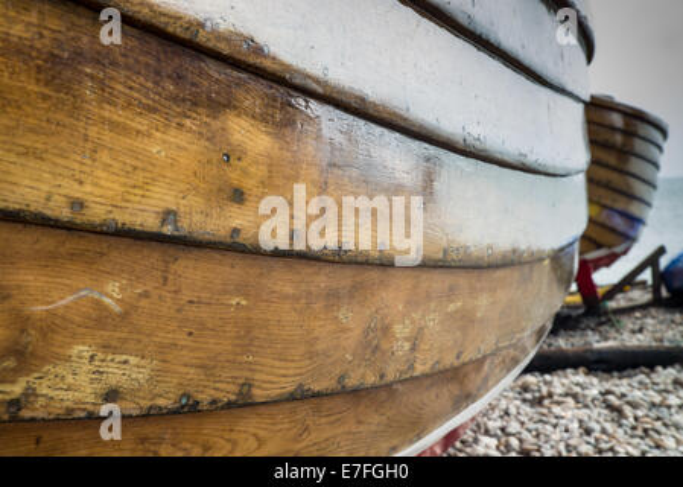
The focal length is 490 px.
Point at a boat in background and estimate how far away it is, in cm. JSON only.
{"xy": [618, 183], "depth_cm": 411.7}
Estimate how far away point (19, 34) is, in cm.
100.0
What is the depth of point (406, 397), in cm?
139.3
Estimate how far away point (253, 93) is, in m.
1.123
